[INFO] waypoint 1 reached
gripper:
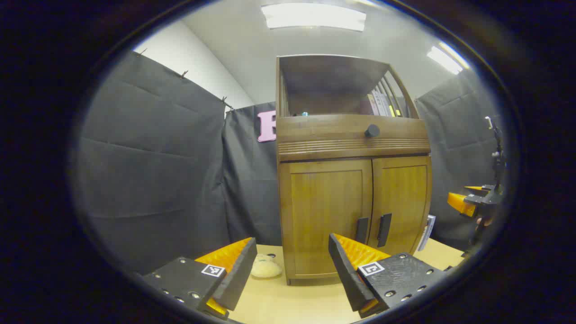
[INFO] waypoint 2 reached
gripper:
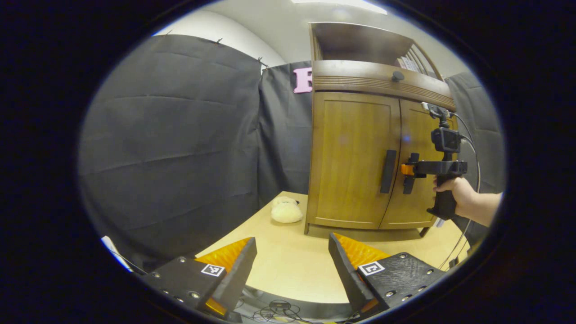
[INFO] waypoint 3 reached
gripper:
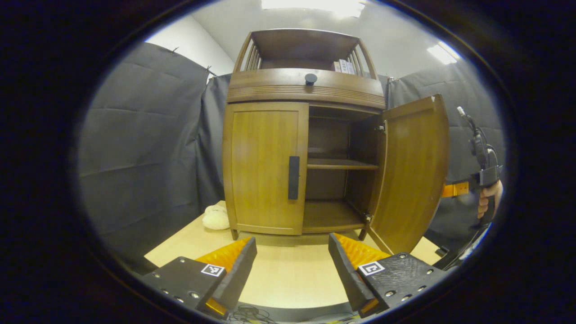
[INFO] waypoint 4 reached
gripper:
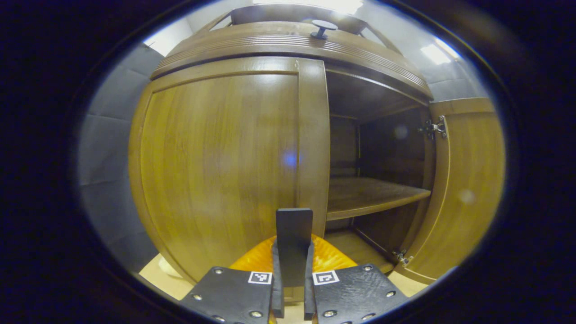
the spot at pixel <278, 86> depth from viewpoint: 15 cm
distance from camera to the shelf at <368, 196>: 26 cm
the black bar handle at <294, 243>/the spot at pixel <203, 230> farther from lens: the spot at pixel <203, 230>
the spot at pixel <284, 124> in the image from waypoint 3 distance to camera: 48 cm
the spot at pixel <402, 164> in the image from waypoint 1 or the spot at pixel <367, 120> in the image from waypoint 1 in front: the spot at pixel <402, 164> in the image from waypoint 1
